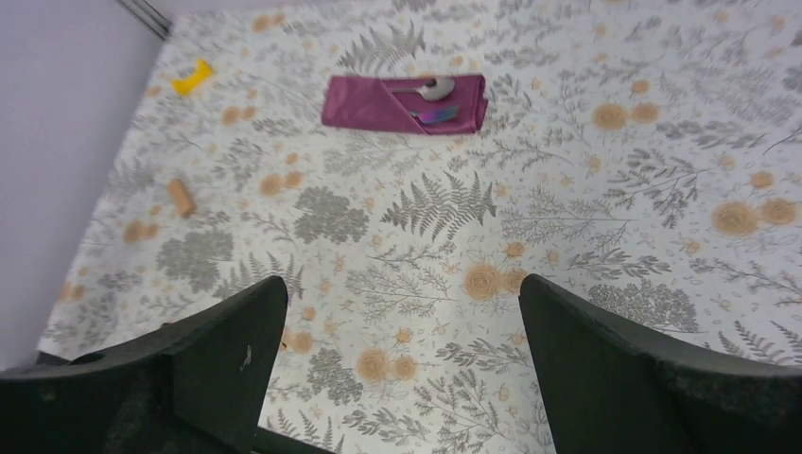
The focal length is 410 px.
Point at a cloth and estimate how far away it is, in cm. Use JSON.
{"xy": [363, 106], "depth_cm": 61.3}
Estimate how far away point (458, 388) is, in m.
0.47
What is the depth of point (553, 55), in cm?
56.5
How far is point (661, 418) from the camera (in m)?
0.07
